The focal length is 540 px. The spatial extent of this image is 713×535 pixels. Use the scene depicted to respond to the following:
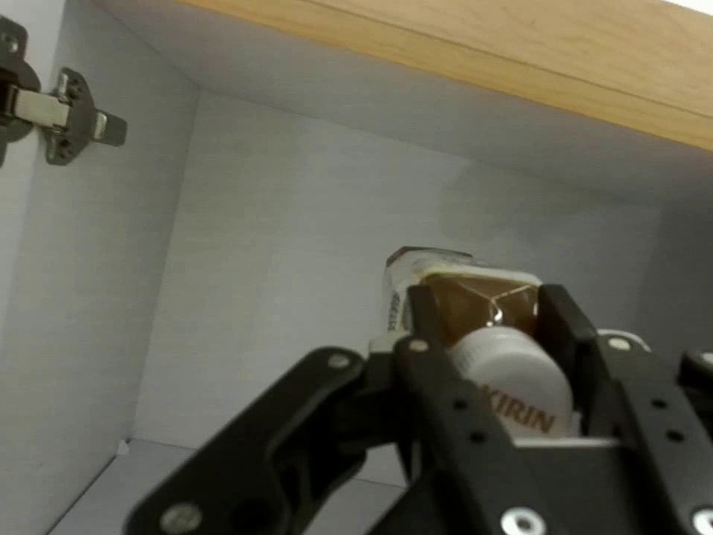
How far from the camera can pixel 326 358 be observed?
119 mm

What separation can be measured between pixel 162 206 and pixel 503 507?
497mm

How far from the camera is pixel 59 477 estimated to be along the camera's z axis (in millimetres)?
432

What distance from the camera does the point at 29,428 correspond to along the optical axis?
36.5 cm

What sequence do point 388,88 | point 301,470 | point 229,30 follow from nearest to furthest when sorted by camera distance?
point 301,470 < point 229,30 < point 388,88

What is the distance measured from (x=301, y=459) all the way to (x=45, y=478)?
1.281ft

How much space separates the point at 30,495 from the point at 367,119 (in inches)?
14.75

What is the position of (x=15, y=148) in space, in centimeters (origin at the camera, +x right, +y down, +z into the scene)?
(-15.7, -5.5, 26.2)

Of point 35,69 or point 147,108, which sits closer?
point 35,69

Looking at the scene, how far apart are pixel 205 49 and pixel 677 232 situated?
0.488 meters

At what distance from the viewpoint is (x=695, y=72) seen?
277mm

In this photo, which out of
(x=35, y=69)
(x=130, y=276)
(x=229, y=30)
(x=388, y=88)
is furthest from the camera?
(x=130, y=276)

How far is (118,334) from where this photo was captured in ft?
1.587

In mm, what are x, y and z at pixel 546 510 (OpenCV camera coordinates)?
(25, 32, 70)

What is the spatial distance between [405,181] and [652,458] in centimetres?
48.7

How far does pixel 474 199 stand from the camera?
554mm

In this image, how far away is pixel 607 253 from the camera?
1.830ft

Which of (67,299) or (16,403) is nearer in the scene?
(16,403)

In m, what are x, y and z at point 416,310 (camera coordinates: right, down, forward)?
(0.016, 0.012, 0.147)

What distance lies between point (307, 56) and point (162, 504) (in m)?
0.273

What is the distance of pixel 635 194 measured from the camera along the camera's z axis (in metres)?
0.502

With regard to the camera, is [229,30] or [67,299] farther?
[67,299]

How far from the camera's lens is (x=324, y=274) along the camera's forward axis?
22.35 inches
